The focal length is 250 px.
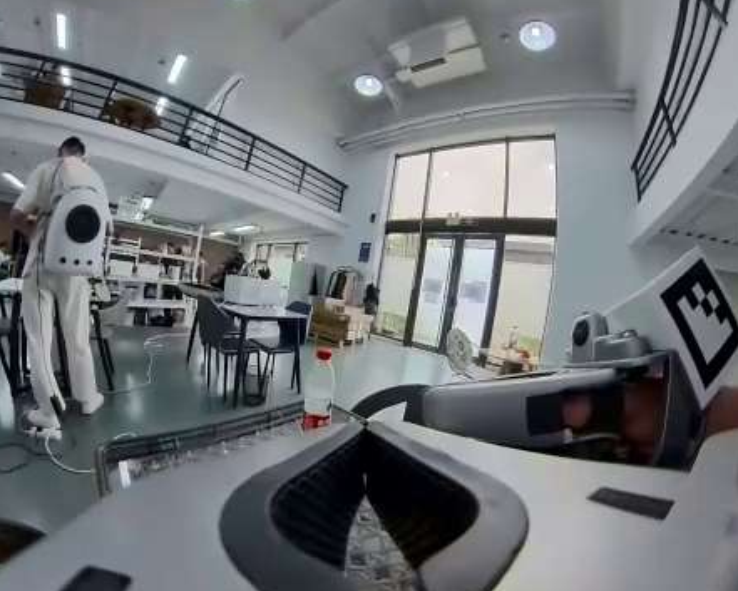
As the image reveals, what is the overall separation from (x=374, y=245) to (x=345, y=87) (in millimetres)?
3636

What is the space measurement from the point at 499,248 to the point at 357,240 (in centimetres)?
289.3

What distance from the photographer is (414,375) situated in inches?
126.06

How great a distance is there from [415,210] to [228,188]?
11.605 ft

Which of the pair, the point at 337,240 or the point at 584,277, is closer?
the point at 584,277

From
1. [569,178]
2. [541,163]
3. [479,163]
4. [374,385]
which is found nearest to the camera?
[374,385]

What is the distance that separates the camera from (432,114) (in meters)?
4.19

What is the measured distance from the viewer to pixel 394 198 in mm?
5385

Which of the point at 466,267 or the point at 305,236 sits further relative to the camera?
the point at 305,236

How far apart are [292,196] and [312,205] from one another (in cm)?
50.4

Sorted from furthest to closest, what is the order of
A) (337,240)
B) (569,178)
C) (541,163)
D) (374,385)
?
(337,240) → (541,163) → (569,178) → (374,385)

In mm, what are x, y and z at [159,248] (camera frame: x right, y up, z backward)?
(-3130, 724, -3117)

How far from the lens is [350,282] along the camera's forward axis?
4.96m

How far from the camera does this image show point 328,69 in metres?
4.20

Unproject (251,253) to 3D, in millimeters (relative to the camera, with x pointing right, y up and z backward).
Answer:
(-3671, 1333, -7467)

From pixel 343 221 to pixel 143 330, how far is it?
14.383ft

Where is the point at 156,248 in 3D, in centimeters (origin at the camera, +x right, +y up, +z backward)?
(-318.3, 72.5, -309.8)

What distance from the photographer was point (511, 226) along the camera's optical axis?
396.6cm

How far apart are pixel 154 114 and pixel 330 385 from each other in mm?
4616

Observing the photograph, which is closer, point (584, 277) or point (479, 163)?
point (584, 277)

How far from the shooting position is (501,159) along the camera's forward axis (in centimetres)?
408.1

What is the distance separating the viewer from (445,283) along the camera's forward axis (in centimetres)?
465.3

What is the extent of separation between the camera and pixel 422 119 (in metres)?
4.31
